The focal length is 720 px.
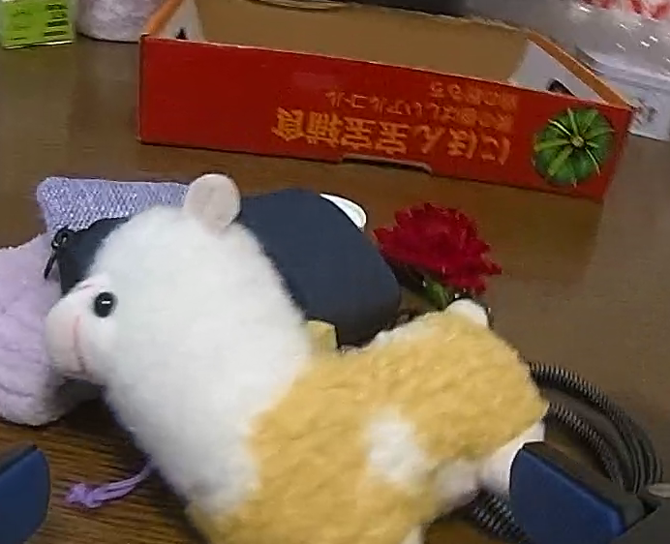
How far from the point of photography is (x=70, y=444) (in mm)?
222

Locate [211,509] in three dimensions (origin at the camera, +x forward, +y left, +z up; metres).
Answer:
(0.161, 0.028, -0.056)

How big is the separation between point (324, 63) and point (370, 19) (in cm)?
22.9

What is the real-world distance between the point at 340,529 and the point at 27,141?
367 mm

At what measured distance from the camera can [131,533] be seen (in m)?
0.197

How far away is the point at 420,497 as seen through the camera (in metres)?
0.168

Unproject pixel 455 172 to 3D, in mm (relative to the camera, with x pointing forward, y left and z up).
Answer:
(466, -79, 65)

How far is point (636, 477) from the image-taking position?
0.778 ft

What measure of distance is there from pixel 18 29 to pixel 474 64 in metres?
0.430

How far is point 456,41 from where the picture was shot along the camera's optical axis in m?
0.634

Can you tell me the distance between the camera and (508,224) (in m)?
0.420

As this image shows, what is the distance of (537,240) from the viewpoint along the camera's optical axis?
0.409 meters

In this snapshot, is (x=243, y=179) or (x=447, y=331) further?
(x=243, y=179)

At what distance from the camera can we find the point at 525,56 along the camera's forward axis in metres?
0.641

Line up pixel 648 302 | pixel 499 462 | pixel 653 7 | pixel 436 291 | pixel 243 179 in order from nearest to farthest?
1. pixel 499 462
2. pixel 436 291
3. pixel 648 302
4. pixel 243 179
5. pixel 653 7

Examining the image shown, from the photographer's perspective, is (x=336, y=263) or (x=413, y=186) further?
(x=413, y=186)

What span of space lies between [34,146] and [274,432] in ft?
1.104
